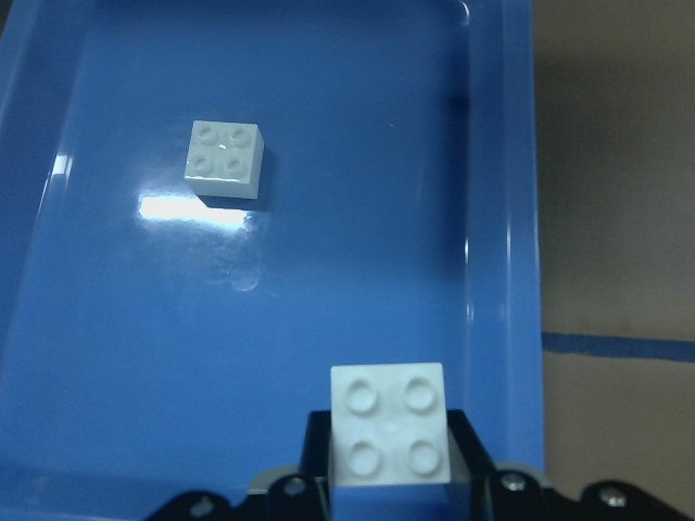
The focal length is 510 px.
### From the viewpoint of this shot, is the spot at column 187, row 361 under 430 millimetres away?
Yes

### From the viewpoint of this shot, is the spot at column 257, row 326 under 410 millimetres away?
Yes

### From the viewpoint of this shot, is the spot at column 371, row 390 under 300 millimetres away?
Yes

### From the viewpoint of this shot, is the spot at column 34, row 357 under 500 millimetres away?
Yes

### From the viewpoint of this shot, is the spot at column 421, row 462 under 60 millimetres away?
No

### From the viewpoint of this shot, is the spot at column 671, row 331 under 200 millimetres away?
No

